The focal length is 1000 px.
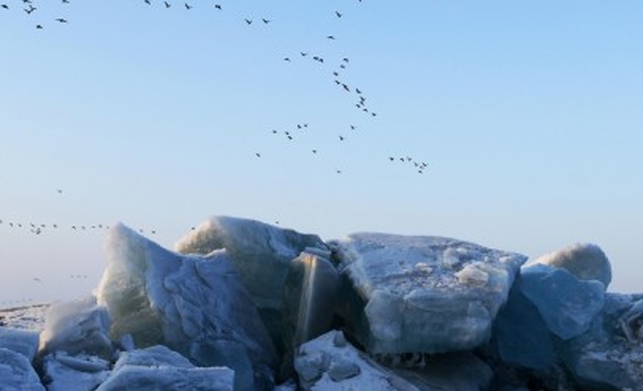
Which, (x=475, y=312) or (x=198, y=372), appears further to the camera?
(x=475, y=312)

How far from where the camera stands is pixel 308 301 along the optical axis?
11.5 m

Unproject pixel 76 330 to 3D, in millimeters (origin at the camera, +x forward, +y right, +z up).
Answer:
(9473, -2298, -1263)

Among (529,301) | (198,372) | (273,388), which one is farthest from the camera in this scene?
(529,301)

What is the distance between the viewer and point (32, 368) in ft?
27.9

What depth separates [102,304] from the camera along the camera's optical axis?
10.2m

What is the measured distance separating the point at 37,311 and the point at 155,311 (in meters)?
3.45

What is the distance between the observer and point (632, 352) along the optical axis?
12313 millimetres

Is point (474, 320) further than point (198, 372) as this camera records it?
Yes

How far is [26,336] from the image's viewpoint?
8.86 metres

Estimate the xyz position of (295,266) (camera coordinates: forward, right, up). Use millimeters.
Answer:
(12017, -313, -852)

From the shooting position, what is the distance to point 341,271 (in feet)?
39.7

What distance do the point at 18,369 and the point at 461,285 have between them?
5.06 metres

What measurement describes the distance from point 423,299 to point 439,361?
3.25 feet

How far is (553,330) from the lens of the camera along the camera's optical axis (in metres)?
12.4

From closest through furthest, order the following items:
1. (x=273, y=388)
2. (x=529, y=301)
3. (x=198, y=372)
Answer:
1. (x=198, y=372)
2. (x=273, y=388)
3. (x=529, y=301)

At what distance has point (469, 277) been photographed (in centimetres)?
1146

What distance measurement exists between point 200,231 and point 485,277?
3.50 m

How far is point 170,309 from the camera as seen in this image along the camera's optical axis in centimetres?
1055

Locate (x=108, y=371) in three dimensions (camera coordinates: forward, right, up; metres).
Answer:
(8.96, -1.89, -1.55)

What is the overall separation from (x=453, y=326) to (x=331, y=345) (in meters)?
1.33

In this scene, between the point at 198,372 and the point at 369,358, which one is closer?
the point at 198,372

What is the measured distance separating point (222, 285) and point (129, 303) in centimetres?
113
